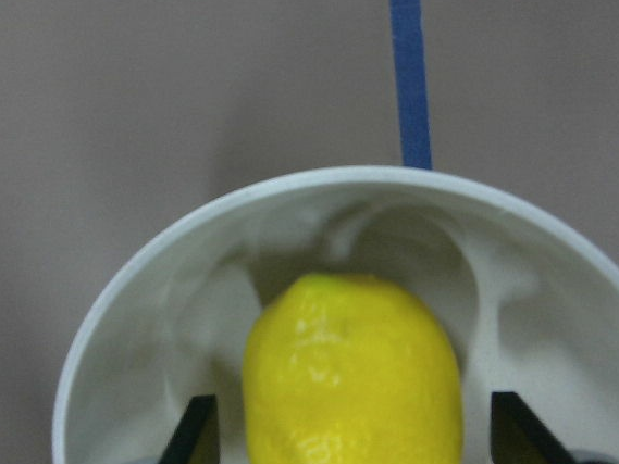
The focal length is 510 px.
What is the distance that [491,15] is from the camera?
0.532 feet

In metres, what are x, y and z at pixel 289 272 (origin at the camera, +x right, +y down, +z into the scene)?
(-0.007, 0.014, 0.181)

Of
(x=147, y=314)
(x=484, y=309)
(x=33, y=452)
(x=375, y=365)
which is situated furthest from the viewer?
(x=33, y=452)

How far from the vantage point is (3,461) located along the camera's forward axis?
0.213m

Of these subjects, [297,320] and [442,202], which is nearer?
[297,320]

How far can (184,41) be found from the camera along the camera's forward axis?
0.171 metres

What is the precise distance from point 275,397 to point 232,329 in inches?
1.98

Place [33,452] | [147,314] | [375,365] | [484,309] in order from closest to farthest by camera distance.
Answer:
1. [375,365]
2. [147,314]
3. [484,309]
4. [33,452]

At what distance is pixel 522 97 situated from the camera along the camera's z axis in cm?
16.7

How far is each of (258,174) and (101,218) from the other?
61mm

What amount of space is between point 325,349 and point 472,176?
0.081 meters

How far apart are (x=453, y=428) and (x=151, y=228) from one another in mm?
122

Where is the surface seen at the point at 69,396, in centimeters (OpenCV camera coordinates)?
(-6.0, 4.1, 12.7)

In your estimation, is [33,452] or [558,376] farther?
[33,452]

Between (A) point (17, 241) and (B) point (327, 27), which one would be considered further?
(A) point (17, 241)

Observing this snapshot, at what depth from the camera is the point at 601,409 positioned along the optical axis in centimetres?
15.8

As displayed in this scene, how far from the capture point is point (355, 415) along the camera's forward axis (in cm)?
13.7

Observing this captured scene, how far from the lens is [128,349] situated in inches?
6.09

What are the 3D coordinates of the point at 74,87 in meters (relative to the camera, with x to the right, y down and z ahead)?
(-0.082, -0.051, 0.177)

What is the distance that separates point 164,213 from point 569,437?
0.160 m

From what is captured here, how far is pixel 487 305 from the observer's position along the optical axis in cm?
18.3

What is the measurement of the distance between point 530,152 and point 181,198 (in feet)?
0.403

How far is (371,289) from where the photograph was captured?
15.1 cm
